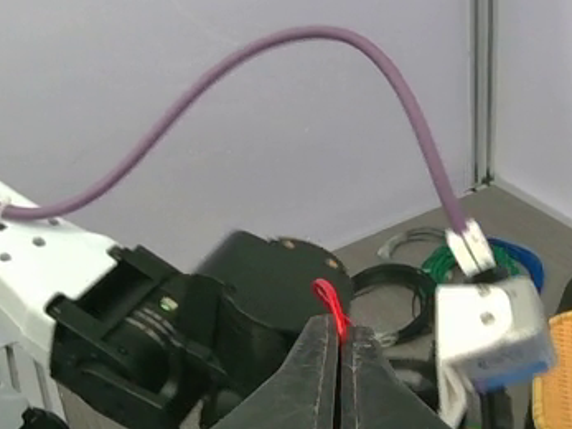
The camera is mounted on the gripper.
How far are the point at (164, 96) and the point at (421, 198) from each other?
[1] 45.2 cm [2] 95.8 cm [3] 430.2 cm [4] 203.1 cm
-> 1
By what amount is the point at (421, 198) deeper than the point at (17, 248)?
[1] 27.2 cm [2] 16.8 cm [3] 71.5 cm [4] 44.1 cm
-> 3
which of the point at (40, 276) and the point at (164, 96) does the camera see from farther away
[1] the point at (164, 96) [2] the point at (40, 276)
-> 1
Distance of the point at (503, 7) from the lens?
[1] 56.0 cm [2] 92.2 cm
-> 2
From where the camera sits, does the point at (475, 386) lie nearer than the point at (257, 139)?
[1] No [2] Yes
-> 2
How distant is the point at (475, 386) from the point at (257, 139)?
[1] 65.1 cm [2] 119.1 cm [3] 217.9 cm
-> 1
Any idea how far the point at (40, 276) is from the point at (17, 248) in centimetres?
-> 2.1 cm
